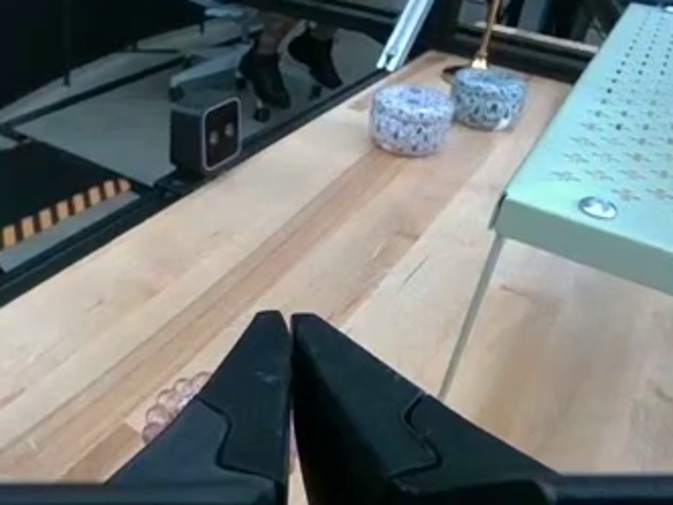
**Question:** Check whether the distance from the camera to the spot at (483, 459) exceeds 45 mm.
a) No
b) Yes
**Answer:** b

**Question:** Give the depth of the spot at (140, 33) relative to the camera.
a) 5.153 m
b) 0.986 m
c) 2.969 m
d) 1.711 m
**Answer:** c

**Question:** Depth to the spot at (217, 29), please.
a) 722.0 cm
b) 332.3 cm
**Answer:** b

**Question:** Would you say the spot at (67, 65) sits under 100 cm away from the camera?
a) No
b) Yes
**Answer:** a

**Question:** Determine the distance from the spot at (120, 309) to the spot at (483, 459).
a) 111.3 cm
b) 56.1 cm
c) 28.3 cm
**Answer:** c

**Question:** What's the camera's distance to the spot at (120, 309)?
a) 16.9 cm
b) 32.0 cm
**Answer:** b

